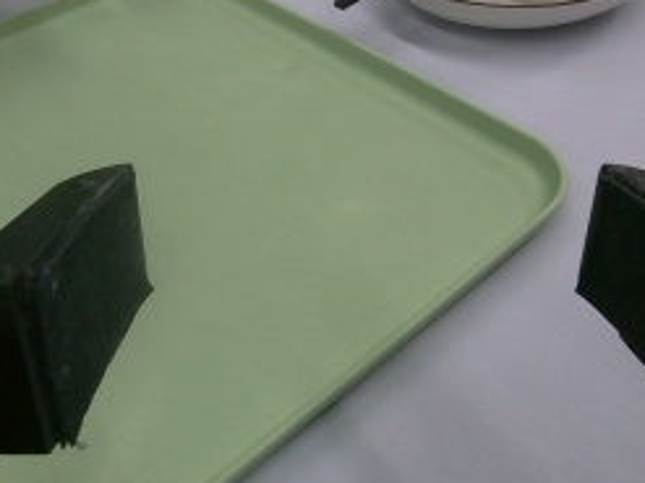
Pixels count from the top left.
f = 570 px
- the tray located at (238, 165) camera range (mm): 280
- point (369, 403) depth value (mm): 194
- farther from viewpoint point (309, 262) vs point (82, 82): point (82, 82)
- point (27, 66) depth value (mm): 371
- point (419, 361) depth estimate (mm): 202
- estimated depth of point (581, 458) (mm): 173
